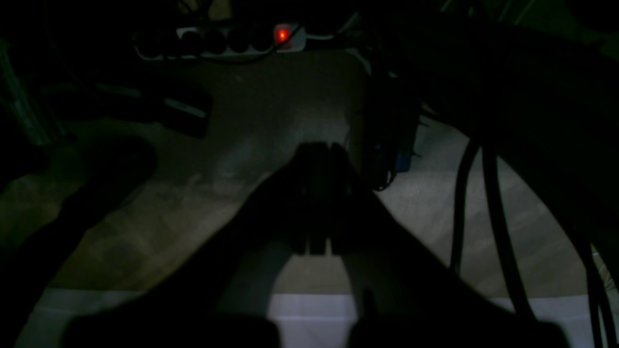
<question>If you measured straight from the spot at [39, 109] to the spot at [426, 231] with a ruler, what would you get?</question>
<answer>107.7 cm</answer>
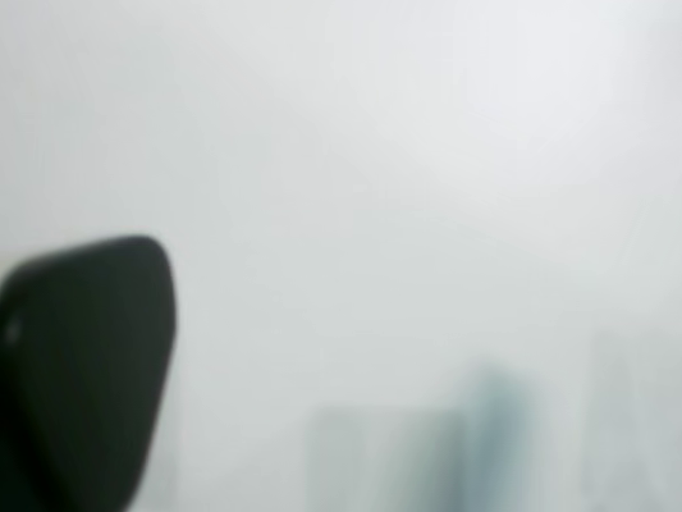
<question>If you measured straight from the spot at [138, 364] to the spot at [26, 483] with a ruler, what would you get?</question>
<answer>1.9 cm</answer>
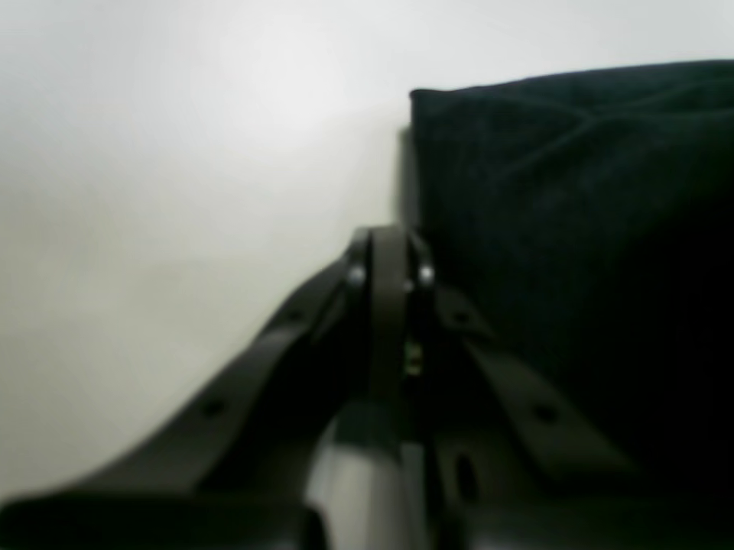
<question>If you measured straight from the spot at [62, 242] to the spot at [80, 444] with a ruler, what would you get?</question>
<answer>4.8 cm</answer>
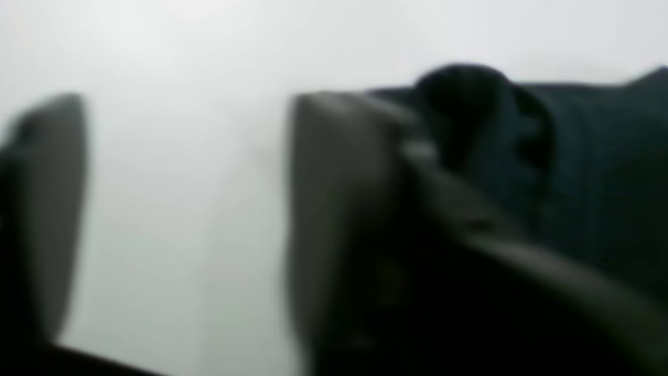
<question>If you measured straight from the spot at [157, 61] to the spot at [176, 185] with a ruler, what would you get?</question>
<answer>4.8 cm</answer>
